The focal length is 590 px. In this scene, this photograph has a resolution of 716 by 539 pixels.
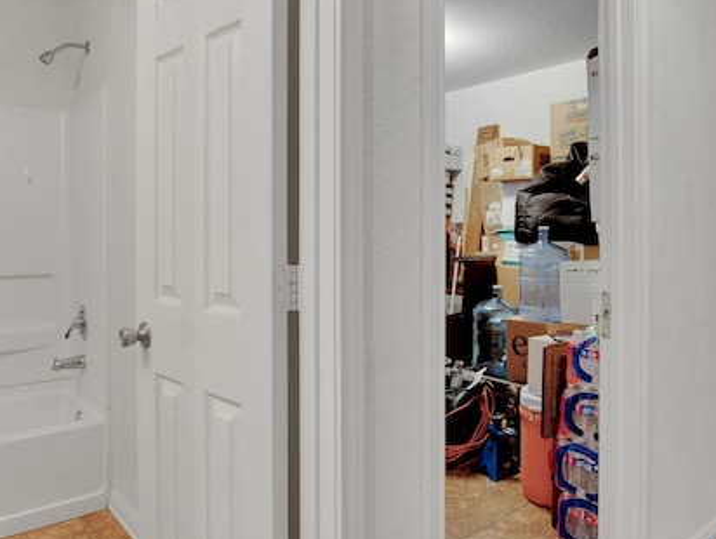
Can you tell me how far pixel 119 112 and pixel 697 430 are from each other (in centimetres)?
259

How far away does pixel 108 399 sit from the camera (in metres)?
2.77

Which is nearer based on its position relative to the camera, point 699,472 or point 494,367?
point 699,472

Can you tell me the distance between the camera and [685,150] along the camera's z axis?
1.94 metres

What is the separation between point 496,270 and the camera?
4.00 m

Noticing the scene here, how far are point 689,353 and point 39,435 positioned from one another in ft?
8.53

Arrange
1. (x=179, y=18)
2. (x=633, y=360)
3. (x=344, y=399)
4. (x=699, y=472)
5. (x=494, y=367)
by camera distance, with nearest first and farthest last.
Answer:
1. (x=344, y=399)
2. (x=179, y=18)
3. (x=633, y=360)
4. (x=699, y=472)
5. (x=494, y=367)

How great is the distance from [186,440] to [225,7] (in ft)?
3.37

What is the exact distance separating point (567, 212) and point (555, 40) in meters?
1.29

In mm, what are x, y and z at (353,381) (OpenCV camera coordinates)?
(-5, 211, 1140)

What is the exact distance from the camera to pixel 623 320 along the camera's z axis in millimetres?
1781

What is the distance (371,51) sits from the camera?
1131mm

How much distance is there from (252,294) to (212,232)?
8.7 inches

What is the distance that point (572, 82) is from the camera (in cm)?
413

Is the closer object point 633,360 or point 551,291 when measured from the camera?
point 633,360

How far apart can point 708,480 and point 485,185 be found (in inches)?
111

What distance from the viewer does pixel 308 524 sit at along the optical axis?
1209 mm

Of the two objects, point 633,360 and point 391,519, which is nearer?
point 391,519

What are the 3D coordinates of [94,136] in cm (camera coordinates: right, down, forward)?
(-124, -63, 285)

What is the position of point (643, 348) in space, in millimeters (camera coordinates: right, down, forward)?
(890, 244, 1787)

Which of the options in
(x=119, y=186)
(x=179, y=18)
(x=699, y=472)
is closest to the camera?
(x=179, y=18)

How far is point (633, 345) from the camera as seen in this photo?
178 cm

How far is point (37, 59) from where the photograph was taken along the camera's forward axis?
318 centimetres
